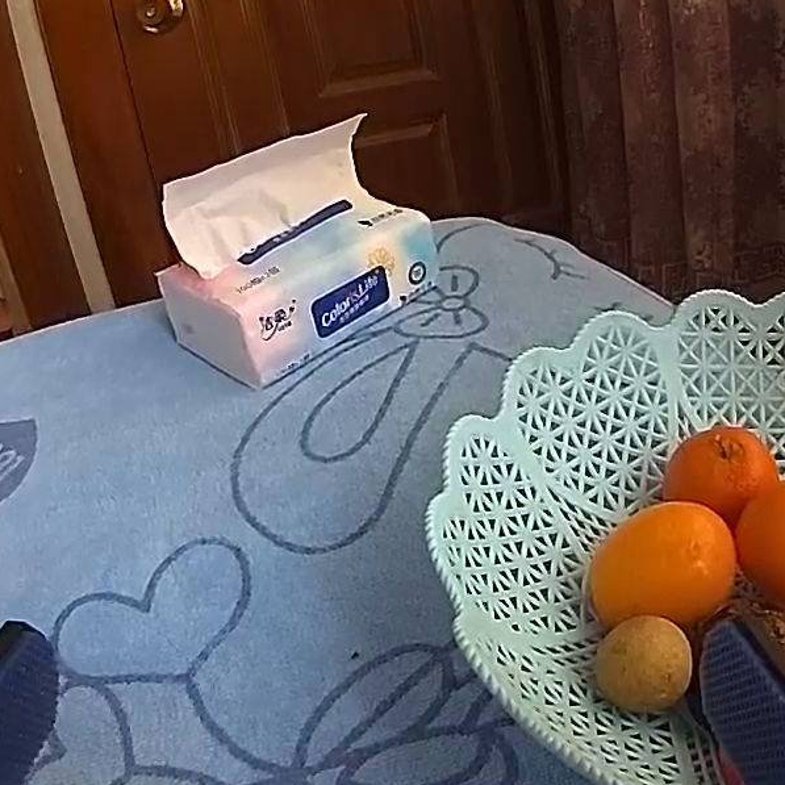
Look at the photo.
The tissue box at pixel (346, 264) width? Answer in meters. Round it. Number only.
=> 0.06
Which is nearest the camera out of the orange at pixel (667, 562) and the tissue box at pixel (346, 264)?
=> orange
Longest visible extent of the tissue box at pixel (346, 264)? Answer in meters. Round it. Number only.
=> 0.15
